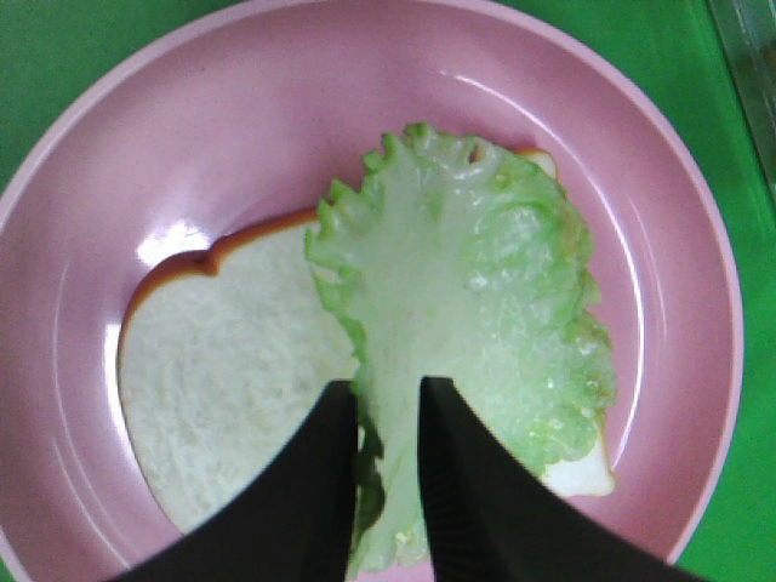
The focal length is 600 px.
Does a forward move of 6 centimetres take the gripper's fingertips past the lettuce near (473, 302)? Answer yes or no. Yes.
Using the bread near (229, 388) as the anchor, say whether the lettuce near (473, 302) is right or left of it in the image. Right.
